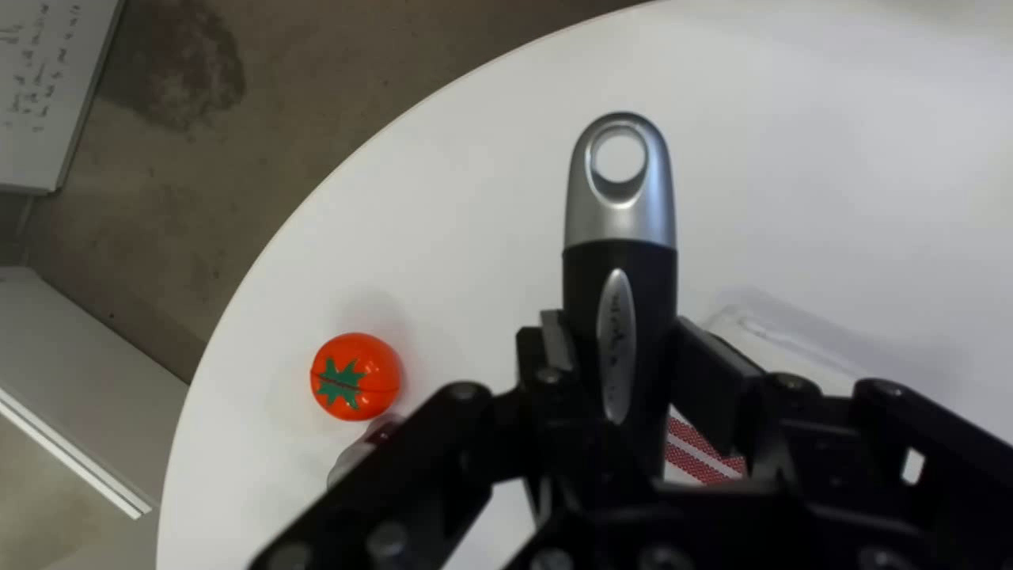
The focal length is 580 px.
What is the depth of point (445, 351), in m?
0.402
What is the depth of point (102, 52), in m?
1.447
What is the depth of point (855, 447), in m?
0.095
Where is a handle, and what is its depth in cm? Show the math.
Pixel: (620, 258)
Opposite edges: (563, 293), (675, 293)
Span in the image = 675 - 563 = 112 px
Physical span ≈ 2.9 cm
Distance = focal length * physical span / span in the image = 580 * 2.9 / 112 = 15.0 cm
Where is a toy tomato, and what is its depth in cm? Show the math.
Pixel: (357, 366)
Opposite edges: (310, 376), (400, 376)
Span in the image = 400 - 310 = 90 px
Physical span ≈ 5.8 cm
Distance = focal length * physical span / span in the image = 580 * 5.8 / 90 = 37.4 cm
